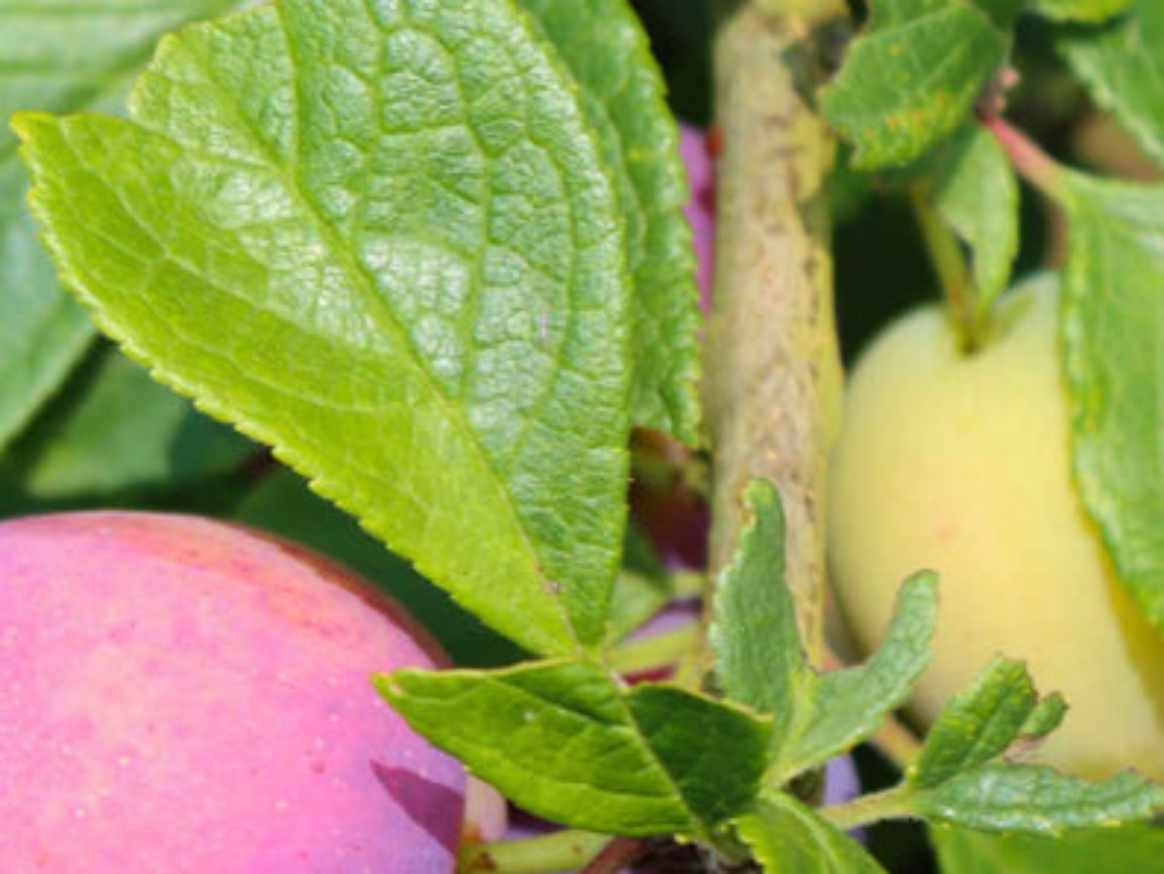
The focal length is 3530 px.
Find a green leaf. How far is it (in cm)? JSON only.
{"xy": [376, 256], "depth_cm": 21.8}
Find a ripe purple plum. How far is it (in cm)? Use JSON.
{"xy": [80, 799], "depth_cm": 21.7}
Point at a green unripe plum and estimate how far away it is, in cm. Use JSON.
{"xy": [992, 529], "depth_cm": 25.1}
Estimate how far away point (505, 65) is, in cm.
21.9
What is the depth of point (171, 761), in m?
0.218
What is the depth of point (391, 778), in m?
0.224
